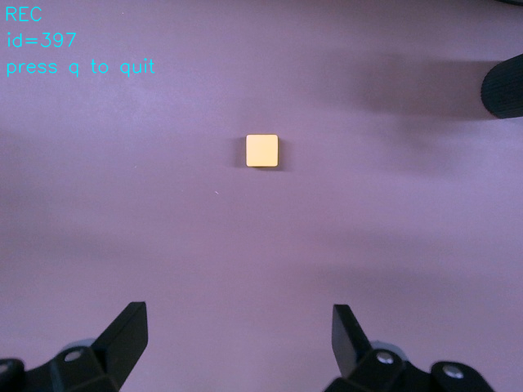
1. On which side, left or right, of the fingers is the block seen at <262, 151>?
right
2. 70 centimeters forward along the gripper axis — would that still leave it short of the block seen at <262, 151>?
no
